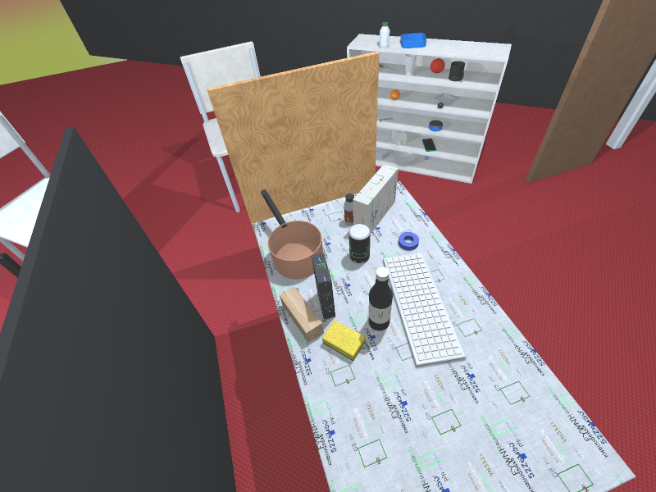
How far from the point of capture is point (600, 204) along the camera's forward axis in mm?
2154

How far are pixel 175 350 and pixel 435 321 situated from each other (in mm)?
809

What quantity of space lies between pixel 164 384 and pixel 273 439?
655 millimetres

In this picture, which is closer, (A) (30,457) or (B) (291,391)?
(A) (30,457)

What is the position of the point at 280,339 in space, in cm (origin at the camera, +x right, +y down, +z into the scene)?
(-22.9, 45.6, 171.2)

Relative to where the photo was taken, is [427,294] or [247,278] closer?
[427,294]

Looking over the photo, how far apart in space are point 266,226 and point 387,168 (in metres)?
0.475

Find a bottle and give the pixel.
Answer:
(380, 301)

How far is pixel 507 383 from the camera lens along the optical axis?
86.1cm

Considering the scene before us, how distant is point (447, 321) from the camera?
0.964 metres

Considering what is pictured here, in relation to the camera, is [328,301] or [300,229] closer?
[328,301]

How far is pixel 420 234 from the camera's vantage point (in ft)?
3.953

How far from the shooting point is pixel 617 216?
208.2 centimetres

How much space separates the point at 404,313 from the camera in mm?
988

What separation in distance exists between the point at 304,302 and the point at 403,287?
297 millimetres

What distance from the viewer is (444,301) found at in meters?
1.025

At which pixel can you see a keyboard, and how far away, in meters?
(422, 311), 0.989 meters

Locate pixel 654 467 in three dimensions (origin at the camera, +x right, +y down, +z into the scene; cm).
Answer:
(118.0, 80.1, 127.1)

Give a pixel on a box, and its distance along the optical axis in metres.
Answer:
(324,285), 0.892 metres

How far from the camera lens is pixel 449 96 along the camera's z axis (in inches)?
85.81
